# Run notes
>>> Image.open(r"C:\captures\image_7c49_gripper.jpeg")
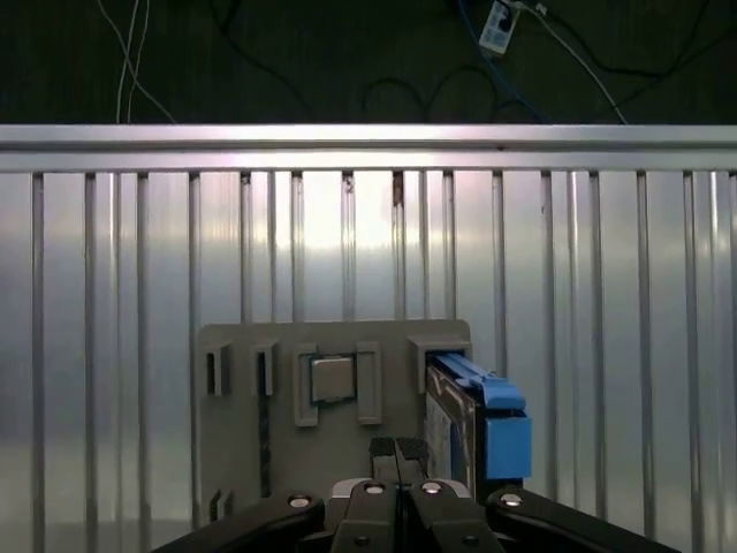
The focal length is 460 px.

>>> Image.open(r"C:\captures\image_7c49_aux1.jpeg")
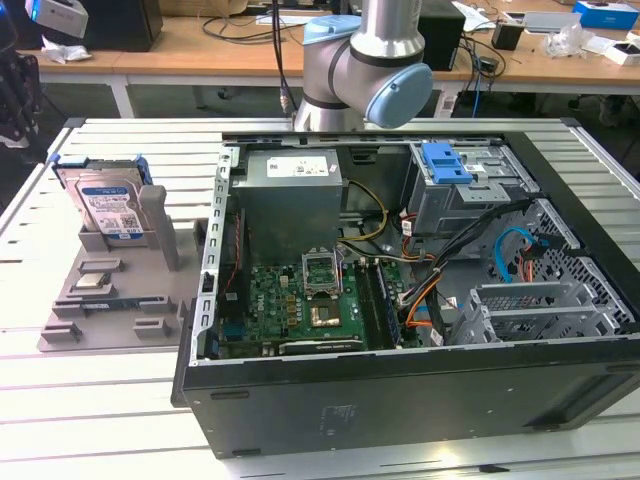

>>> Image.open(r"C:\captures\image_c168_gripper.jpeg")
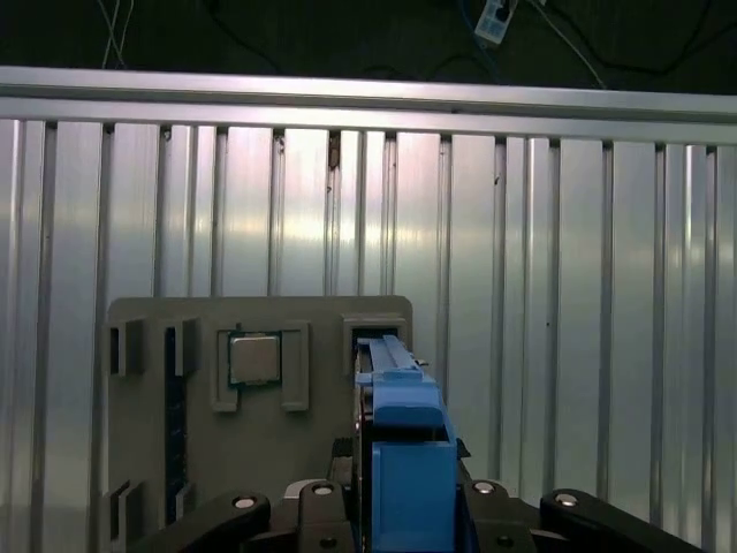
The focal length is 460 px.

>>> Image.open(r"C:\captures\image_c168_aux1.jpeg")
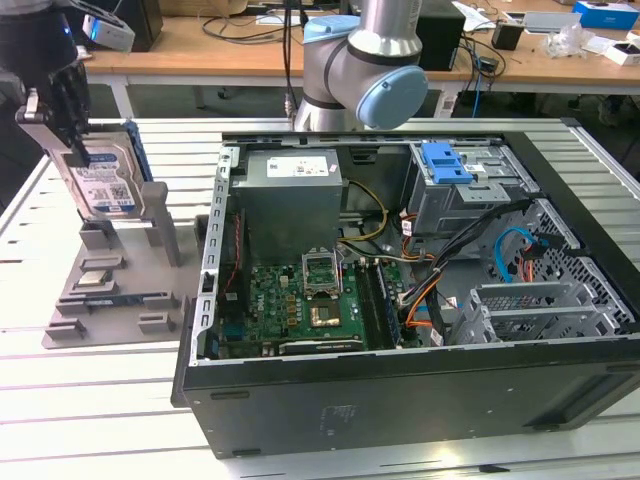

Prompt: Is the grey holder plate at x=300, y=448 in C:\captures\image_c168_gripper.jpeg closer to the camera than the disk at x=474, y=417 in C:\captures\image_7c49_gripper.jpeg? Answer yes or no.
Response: No

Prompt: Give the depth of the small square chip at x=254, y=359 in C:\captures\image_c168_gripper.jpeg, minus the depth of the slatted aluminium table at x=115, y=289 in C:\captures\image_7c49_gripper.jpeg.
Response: -5.0 cm

